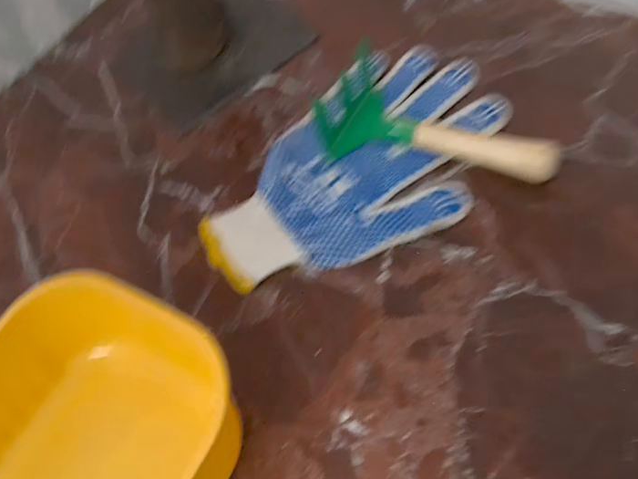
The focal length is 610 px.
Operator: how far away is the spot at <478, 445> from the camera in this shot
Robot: I'd estimate 32.4cm.
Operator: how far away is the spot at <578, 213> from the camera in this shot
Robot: I'd estimate 39.3cm.
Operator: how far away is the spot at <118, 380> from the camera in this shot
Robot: I'd estimate 39.1cm.
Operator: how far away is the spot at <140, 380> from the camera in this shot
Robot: I'd estimate 38.7cm.
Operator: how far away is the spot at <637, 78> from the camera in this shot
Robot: I'd estimate 44.2cm.
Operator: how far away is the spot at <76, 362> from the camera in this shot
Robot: I'd estimate 39.7cm.
